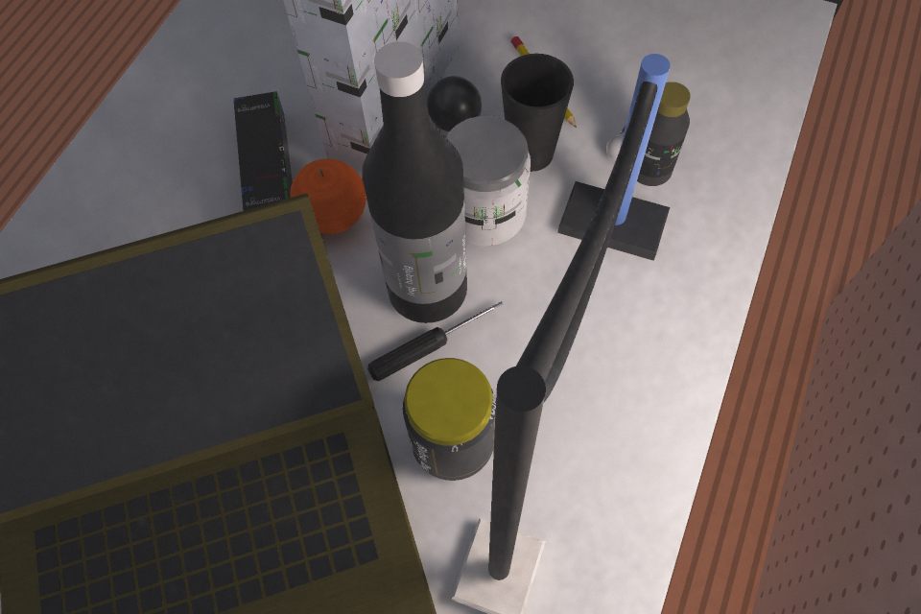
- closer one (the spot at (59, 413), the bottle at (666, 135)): the spot at (59, 413)
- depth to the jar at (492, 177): 696 mm
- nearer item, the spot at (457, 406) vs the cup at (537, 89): the spot at (457, 406)
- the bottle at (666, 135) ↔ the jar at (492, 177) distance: 176 mm
